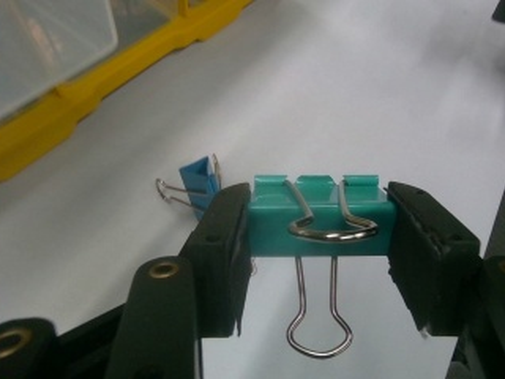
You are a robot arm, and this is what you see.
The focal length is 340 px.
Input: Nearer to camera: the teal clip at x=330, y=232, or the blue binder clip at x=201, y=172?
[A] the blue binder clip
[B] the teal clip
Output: [B]
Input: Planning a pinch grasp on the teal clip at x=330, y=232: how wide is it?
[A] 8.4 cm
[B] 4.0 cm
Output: [B]
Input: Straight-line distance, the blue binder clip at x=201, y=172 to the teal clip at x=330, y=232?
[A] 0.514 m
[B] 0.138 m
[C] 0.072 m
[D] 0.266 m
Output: [B]
